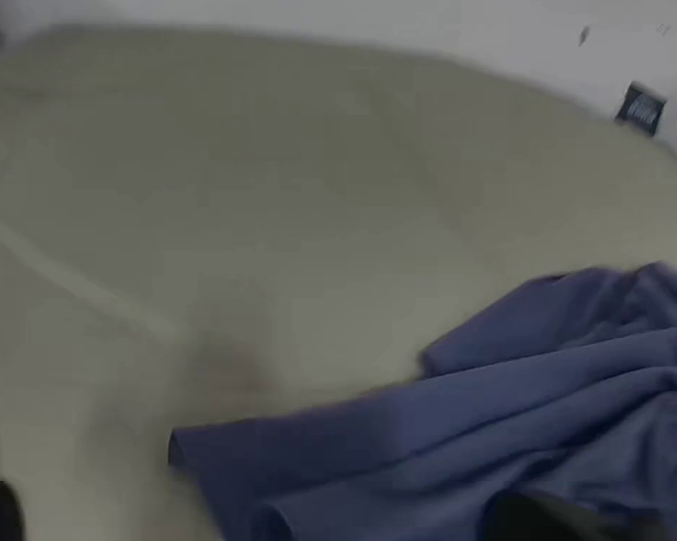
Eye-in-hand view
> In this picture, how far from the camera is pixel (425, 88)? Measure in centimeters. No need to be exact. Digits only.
68
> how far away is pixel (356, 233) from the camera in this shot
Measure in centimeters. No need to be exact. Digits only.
34
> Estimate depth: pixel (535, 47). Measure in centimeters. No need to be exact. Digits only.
90
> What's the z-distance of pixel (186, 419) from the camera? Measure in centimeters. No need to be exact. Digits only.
20
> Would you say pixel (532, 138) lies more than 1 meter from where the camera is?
No
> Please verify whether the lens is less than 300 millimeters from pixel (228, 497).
Yes
